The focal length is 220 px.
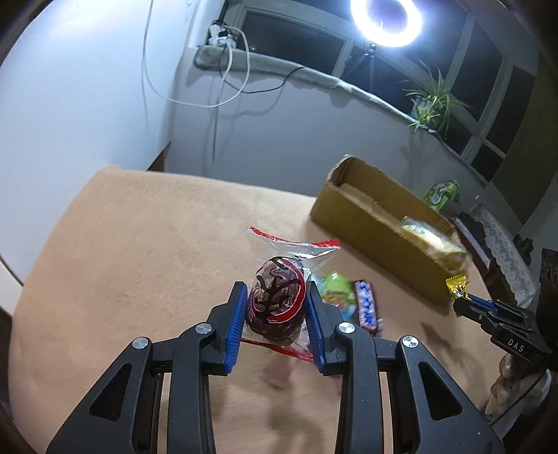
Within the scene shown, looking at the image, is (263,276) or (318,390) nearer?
(263,276)

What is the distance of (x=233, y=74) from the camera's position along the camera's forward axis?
0.48 metres

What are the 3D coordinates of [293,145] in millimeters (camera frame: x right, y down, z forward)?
(59, -285, 663)

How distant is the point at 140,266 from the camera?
17.0 cm

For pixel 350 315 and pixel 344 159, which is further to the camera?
pixel 344 159

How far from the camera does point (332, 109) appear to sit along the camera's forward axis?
1.896ft

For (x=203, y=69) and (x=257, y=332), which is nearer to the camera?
(x=257, y=332)

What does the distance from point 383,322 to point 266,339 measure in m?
0.17

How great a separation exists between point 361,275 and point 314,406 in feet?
0.54

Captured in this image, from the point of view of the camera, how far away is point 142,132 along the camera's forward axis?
14.88 inches

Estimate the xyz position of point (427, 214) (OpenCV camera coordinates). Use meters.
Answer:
(0.288, -0.033, 0.333)

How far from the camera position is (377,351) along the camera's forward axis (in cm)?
6.5

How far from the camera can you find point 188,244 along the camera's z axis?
20.5 cm

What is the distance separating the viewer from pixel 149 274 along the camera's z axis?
0.553ft

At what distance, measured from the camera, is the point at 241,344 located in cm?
15.3

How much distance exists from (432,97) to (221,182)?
79.4 centimetres

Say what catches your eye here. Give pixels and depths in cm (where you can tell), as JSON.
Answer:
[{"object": "tan-covered bench", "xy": [139, 244], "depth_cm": 18.5}, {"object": "clear-wrapped brown cake", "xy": [277, 304]}]

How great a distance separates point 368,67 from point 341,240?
25.82 inches
